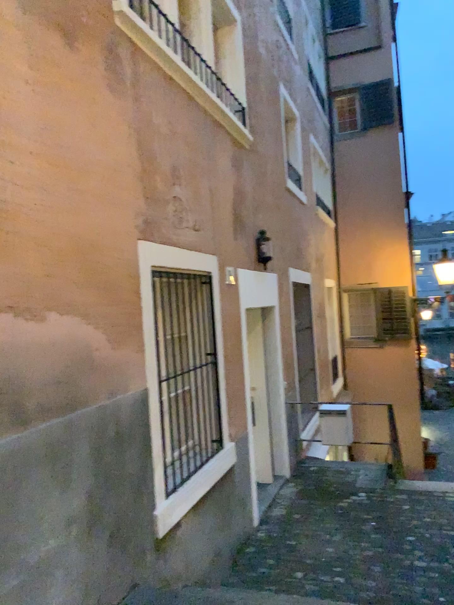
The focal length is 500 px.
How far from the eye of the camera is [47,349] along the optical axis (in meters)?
2.11

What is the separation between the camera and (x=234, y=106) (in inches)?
188

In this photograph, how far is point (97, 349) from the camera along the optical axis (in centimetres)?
246

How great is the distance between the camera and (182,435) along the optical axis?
3.42 m

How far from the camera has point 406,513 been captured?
15.7ft

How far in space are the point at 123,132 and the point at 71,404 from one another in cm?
153

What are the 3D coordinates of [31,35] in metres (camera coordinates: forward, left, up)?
(2.15, 0.83, 1.11)

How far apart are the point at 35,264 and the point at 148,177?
1235 millimetres

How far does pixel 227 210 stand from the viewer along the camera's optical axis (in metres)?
4.47

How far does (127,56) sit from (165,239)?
43.2 inches

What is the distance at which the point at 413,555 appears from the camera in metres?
3.97

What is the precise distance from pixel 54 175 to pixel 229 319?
7.85 ft

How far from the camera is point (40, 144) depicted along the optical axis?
2152mm

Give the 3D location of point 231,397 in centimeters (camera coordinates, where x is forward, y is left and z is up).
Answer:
(430, -5, -87)

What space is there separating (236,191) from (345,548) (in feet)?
10.7

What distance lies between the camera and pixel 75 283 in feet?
7.62

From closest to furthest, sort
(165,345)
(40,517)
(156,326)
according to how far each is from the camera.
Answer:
(40,517)
(156,326)
(165,345)

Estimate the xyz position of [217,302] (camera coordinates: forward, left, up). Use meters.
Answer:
(4.11, 0.07, -0.05)

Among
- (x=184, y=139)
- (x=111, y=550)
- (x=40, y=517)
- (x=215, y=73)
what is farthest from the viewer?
(x=215, y=73)

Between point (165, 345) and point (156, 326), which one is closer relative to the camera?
point (156, 326)

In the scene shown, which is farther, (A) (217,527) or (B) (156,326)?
(A) (217,527)

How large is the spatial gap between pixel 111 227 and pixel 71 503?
135cm

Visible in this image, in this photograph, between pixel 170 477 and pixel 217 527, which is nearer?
pixel 170 477
